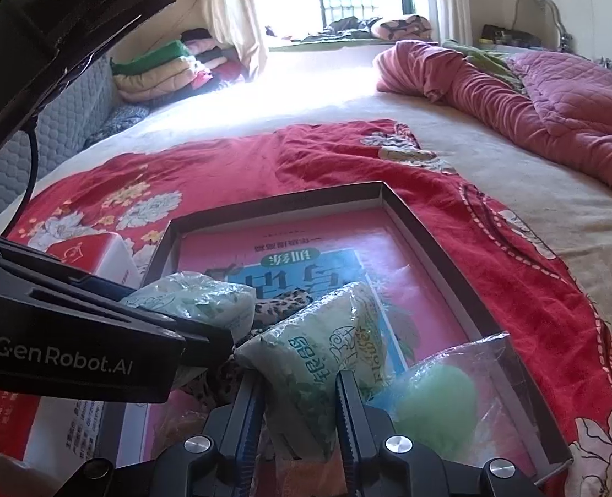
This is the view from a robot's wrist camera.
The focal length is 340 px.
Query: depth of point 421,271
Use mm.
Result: 260 millimeters
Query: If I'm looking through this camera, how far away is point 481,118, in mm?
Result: 670 millimeters
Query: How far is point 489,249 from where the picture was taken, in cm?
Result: 27 centimeters
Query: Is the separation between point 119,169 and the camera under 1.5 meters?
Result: yes
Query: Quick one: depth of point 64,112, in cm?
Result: 112 centimeters
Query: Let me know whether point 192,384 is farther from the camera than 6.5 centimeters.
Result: yes
